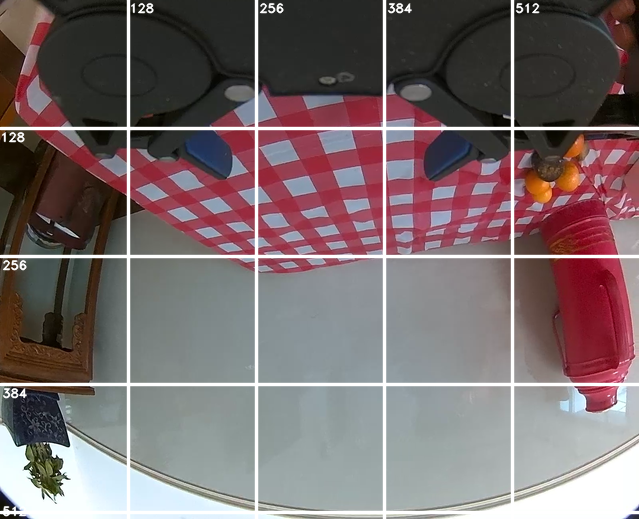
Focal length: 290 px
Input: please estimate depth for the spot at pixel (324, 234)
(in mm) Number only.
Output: 444
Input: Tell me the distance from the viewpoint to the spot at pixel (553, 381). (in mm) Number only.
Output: 403
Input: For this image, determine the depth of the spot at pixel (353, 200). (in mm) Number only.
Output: 357
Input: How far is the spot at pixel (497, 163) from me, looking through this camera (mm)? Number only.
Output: 285
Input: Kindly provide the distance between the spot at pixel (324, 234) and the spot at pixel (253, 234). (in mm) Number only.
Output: 106
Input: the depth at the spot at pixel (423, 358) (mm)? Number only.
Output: 492
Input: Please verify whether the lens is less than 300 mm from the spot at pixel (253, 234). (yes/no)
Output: No
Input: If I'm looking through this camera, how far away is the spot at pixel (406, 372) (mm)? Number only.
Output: 492
